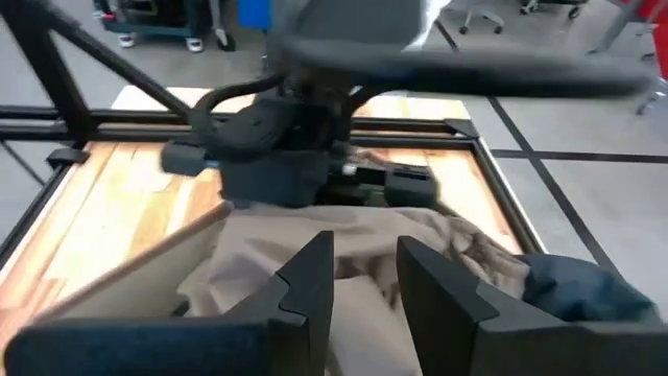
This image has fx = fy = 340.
depth reading for pixel (448,157):
0.663 meters
depth reading for pixel (77,243):
0.464 meters
depth reading for pixel (547,18):
3.444 meters
